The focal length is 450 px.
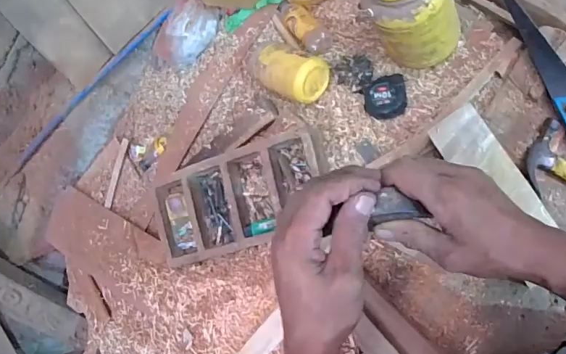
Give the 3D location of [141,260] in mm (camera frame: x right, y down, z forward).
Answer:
(-338, 186, 992)

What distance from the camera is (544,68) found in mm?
647

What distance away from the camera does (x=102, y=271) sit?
102.4cm

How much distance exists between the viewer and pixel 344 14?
92.3cm

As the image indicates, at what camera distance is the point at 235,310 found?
2.798 ft

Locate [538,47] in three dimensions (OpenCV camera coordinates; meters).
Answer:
(0.429, -0.232, 0.654)

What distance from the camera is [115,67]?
42.77 inches

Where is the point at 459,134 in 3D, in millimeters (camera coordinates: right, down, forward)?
(288, -72, 687)

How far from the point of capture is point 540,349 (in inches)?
23.29

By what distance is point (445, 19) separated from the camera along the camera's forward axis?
689 millimetres

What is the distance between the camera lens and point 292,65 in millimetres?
811

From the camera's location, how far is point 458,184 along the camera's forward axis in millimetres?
324

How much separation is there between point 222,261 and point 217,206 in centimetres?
10.8

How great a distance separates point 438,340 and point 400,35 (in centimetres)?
52.0
